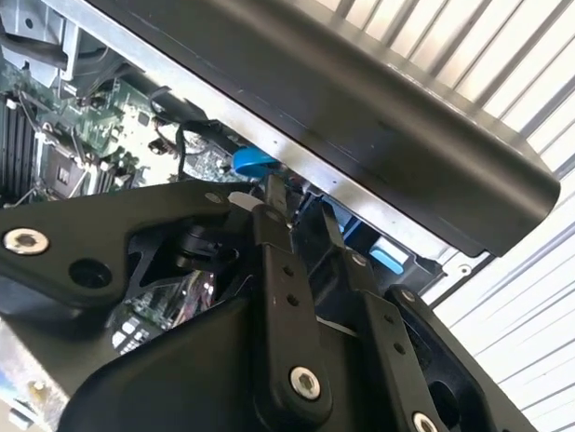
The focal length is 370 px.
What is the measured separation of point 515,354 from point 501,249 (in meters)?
0.290

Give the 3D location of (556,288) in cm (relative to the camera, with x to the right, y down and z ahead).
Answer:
(23.0, 6.2, 31.4)

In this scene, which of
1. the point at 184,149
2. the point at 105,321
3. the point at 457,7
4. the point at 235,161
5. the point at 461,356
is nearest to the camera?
the point at 105,321

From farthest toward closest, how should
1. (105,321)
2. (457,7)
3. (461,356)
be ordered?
1. (457,7)
2. (461,356)
3. (105,321)

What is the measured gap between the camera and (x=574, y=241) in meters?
0.292

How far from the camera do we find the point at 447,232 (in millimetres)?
139

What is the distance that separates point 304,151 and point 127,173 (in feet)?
0.920

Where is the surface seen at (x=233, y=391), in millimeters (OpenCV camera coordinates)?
(-10, 31, 65)

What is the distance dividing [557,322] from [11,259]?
15.78 inches

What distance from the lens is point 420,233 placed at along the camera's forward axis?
14.3 centimetres

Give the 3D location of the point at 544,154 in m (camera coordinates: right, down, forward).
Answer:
(0.190, -0.046, 0.271)

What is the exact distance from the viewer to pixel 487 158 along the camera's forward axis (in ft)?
0.423

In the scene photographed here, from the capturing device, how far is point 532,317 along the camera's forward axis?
1.095 ft

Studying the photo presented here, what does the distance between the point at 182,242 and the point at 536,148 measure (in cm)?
27.6

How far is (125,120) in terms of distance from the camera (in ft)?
1.131

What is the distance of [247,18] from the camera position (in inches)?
5.02

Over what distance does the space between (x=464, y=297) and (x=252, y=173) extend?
0.890ft

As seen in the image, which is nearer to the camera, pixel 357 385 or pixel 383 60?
pixel 357 385

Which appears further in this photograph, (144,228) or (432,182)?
(432,182)

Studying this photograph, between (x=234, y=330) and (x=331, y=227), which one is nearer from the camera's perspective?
(x=234, y=330)

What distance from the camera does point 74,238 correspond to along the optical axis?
0.244ft

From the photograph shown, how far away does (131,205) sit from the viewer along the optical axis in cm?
9.2

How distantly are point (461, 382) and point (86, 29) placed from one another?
181 mm
